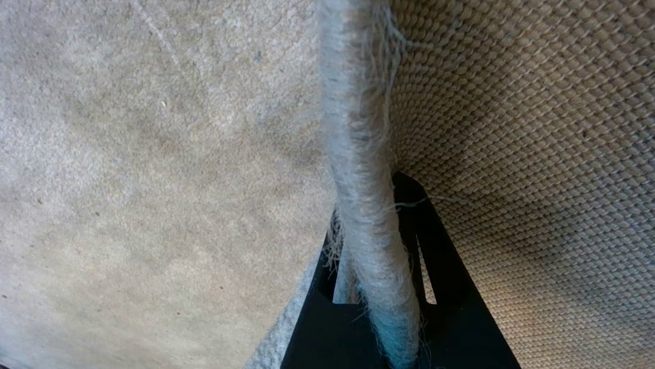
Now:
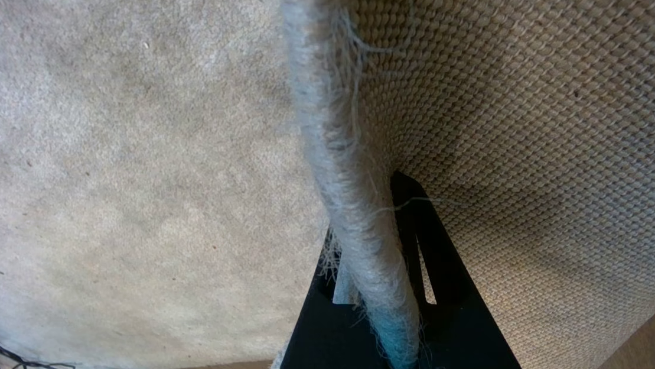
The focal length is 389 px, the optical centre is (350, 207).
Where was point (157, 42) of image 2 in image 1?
[175, 101]
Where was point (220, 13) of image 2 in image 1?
[239, 79]
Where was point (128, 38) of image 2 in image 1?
[146, 96]
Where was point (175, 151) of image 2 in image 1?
[187, 199]
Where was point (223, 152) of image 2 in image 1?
[235, 203]
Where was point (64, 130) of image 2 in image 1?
[77, 174]
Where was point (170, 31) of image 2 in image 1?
[188, 93]
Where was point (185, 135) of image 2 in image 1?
[198, 186]
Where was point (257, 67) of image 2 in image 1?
[274, 130]
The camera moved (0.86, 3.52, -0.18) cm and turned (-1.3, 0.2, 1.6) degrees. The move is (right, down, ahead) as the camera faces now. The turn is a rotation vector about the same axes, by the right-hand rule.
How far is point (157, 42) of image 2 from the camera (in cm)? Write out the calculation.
Match in image 1: (175, 101)
Lens distortion: small
Without the rotation = (175, 101) rotated by (1.3, -0.2, -1.6) degrees = (169, 96)
Parallax in y = 96 − 42 = 54 px
Pixels from centre = 96 − 207 = -111 px
Depth = (focal length × move down − pixels from centre × move ahead) ÷ parallax = (389 × 3.52 − (-111) × (-0.18)) ÷ 54 = (1369.28 − 19.98) ÷ 54 = 1349.3 ÷ 54 = 25.0 cm
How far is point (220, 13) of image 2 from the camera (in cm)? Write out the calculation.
Match in image 1: (239, 79)
Lens distortion: small
Without the rotation = (239, 79) rotated by (1.3, -0.2, -1.6) degrees = (233, 72)
Parallax in y = 72 − 13 = 59 px
Pixels from centre = 72 − 207 = -135 px
Depth = (focal length × move down − pixels from centre × move ahead) ÷ parallax = (389 × 3.52 − (-135) × (-0.18)) ÷ 59 = (1369.28 − 24.3) ÷ 59 = 1344.98 ÷ 59 = 22.8 cm
